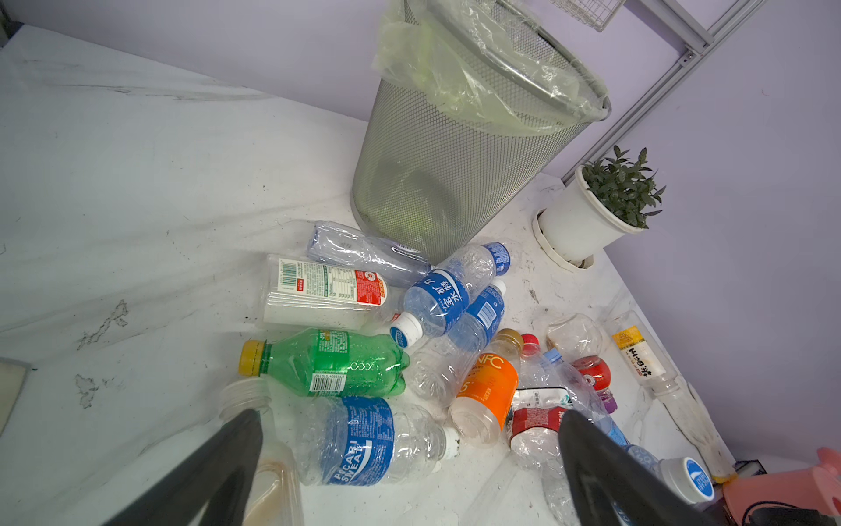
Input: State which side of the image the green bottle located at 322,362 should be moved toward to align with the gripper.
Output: right
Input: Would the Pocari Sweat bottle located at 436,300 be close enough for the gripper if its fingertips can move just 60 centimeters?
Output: yes
